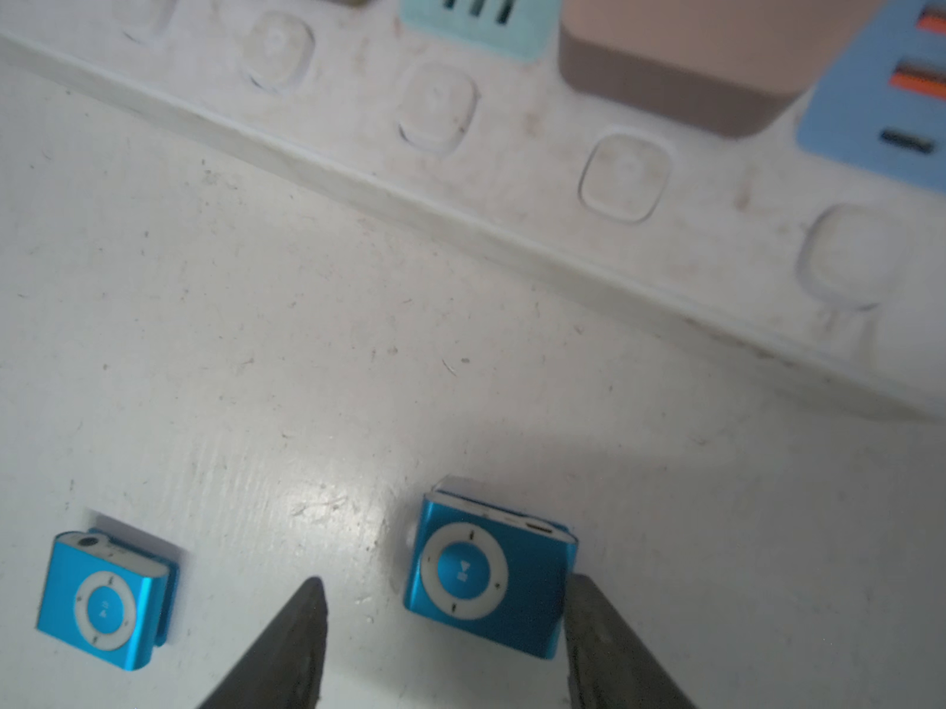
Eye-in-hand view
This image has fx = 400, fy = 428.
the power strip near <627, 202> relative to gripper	4.0 centimeters right, 8.0 centimeters up, 2.2 centimeters forward
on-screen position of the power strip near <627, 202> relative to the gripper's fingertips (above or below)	above
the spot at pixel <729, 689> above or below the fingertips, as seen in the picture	below
